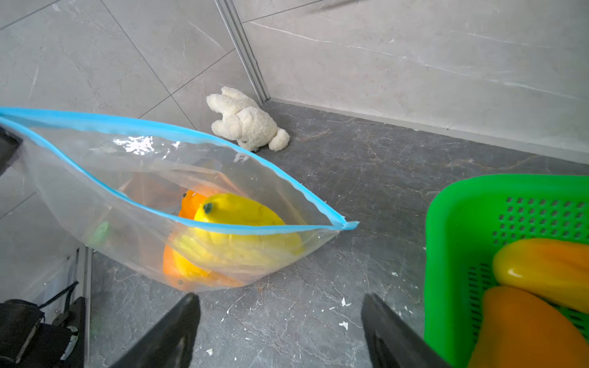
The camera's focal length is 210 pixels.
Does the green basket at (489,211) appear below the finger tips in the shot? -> no
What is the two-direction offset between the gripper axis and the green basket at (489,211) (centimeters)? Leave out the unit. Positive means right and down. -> 21.2, 3.0
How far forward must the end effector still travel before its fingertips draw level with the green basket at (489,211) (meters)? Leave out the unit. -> 0.118
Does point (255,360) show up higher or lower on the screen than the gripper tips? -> lower
